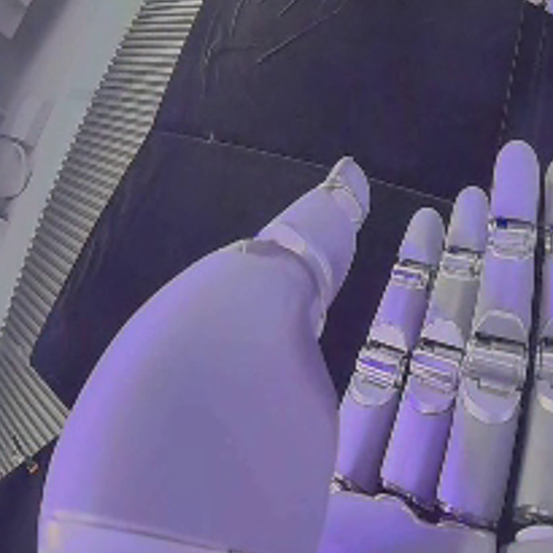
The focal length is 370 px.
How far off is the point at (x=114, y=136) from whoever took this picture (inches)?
45.5 inches
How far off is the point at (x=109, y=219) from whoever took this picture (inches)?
40.7 inches
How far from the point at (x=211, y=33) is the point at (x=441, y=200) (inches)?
33.3 inches
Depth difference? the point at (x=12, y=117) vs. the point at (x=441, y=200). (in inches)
25.8 inches
